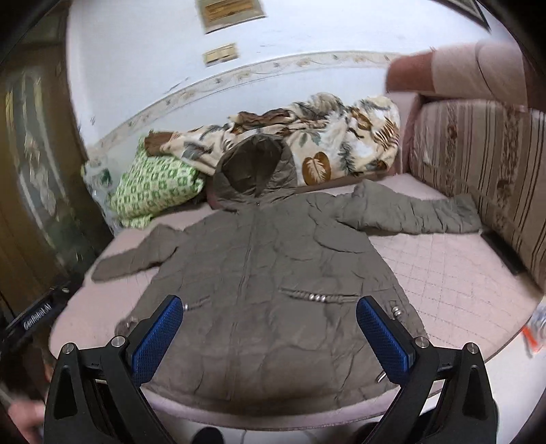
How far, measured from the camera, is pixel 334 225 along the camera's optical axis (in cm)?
48.0

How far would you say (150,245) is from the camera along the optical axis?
22.99 inches

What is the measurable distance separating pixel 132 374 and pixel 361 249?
1.326ft

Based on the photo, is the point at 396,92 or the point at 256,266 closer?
the point at 256,266

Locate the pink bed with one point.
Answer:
(454, 283)

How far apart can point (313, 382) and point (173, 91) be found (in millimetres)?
1260

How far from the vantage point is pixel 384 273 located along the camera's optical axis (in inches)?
12.57

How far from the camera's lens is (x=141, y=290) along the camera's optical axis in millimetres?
474

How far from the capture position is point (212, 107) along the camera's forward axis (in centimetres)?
89.3

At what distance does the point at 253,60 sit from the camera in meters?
0.760

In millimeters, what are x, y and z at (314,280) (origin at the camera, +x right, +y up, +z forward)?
(79, -78, 355)

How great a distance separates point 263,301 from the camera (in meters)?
0.340

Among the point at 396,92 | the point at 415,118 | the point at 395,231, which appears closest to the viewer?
the point at 395,231

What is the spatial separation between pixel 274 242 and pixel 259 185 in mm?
295

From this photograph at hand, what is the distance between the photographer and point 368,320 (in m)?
0.090

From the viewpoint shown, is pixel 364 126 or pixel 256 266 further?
pixel 364 126

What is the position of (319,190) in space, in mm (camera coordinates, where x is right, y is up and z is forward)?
(186, 165, 756)

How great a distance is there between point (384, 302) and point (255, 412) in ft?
0.783

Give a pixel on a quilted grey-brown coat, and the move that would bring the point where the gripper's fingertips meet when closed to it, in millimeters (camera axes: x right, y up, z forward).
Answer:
(270,273), offset (0, -37, 270)
